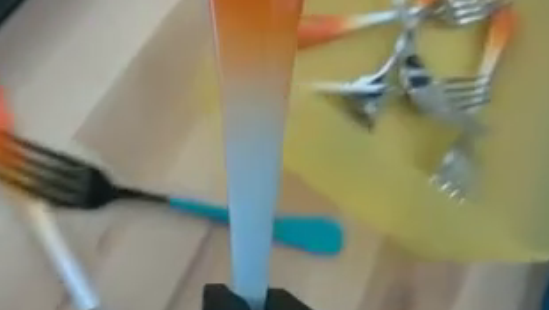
Of the pair the spot at (x=186, y=240) and the spot at (x=486, y=78), the one farther out is the spot at (x=486, y=78).
The spot at (x=41, y=273) and the spot at (x=248, y=101) differ in depth, and the closer of them is the spot at (x=248, y=101).
The range from the camera to the spot at (x=486, y=119) is 37 cm.
